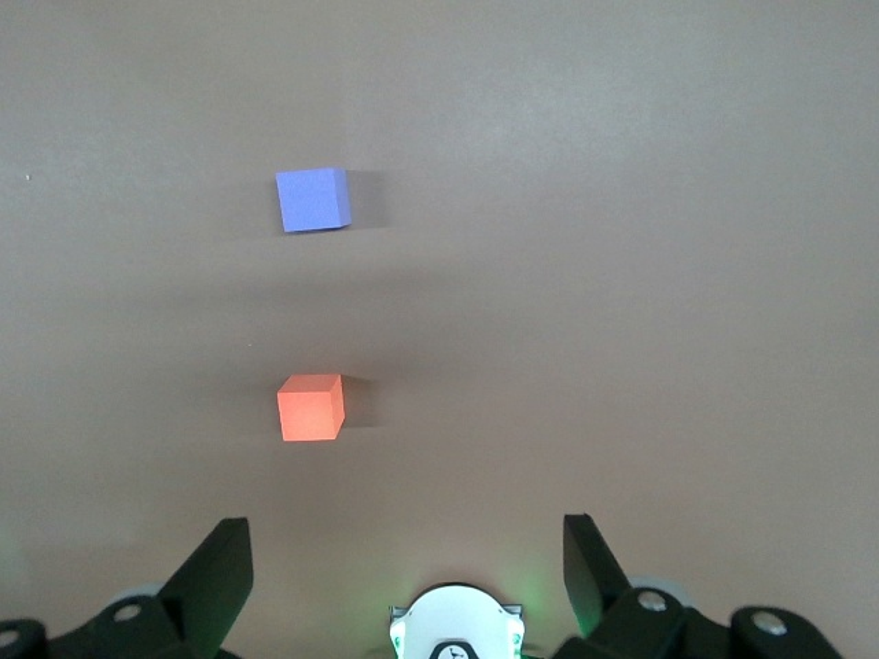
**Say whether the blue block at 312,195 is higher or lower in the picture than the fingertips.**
In the picture, the blue block at 312,195 appears higher than the fingertips.

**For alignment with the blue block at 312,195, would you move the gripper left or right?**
That's left.

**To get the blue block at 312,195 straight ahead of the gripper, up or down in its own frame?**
You'd move up.

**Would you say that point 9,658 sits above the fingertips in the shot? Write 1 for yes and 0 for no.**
0.

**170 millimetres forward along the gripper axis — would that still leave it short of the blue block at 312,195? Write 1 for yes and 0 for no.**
1

